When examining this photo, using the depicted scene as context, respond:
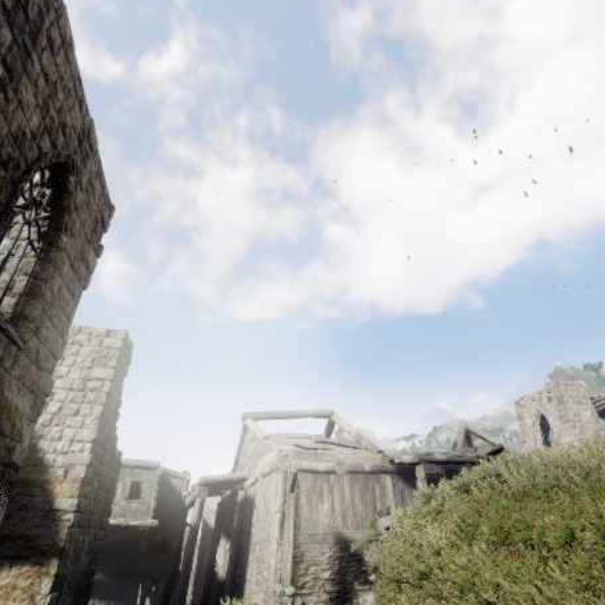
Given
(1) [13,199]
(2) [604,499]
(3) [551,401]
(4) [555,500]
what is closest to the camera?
(2) [604,499]

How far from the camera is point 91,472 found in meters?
15.0

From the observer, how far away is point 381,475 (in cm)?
1860

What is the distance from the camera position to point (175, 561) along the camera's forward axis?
22346 millimetres

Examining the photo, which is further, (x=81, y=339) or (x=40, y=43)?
(x=81, y=339)

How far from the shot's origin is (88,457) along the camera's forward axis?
47.8 ft

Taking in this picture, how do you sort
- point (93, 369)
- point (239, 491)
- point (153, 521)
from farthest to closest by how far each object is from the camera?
point (153, 521) → point (239, 491) → point (93, 369)

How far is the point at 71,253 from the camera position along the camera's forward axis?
8720mm

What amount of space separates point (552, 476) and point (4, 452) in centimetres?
802

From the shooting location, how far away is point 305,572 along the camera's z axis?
15.6 metres

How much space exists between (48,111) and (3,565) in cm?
1312

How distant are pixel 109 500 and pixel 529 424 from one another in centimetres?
2911

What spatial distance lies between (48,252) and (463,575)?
791 cm

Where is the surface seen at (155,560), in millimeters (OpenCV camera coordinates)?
(-8414, 14810, 25621)

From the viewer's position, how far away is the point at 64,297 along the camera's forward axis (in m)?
8.79

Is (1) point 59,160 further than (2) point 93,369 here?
No

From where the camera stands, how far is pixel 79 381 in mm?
15609

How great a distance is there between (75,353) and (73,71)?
37.1 ft

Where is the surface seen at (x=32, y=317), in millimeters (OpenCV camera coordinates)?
(-4528, 240, 7396)

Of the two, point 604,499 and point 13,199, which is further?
point 13,199

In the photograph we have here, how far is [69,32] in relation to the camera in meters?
6.95

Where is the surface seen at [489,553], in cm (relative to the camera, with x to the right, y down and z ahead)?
(149, 198, 340)

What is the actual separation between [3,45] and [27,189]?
5.65 m
